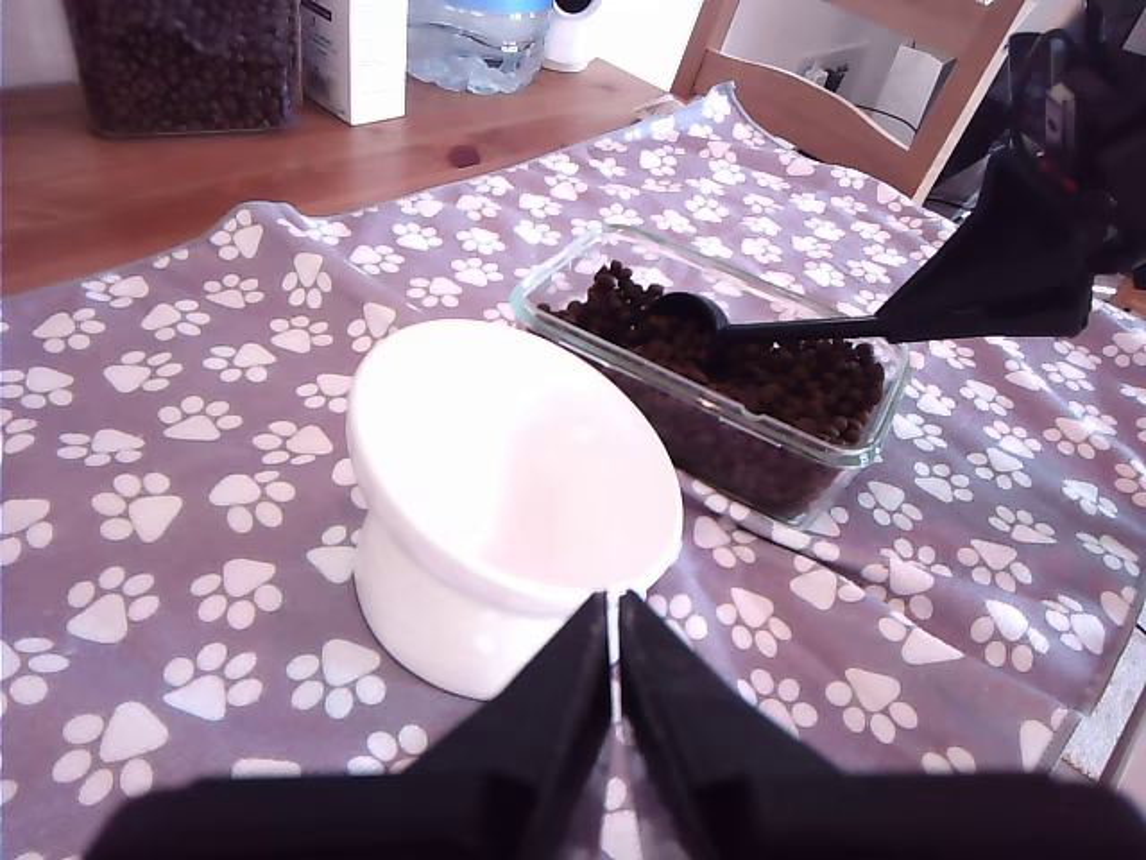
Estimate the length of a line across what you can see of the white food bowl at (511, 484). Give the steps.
Actual span ≈ 13.2 cm
Edge pixels: (353, 577), (620, 391)
Span in the image = √((620 − 353)² + (577 − 391)²) = 325 px
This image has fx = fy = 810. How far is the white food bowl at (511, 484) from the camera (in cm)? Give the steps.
Depth = focal length × actual span ÷ span in the image = 810 × 13.2 ÷ 325 = 32.9 cm
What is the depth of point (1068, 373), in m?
0.548
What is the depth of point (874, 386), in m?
0.401
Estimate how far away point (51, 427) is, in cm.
35.2
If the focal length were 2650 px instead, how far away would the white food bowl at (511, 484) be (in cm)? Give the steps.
Depth = focal length × actual span ÷ span in the image = 2650 × 13.2 ÷ 325 = 107.6 cm
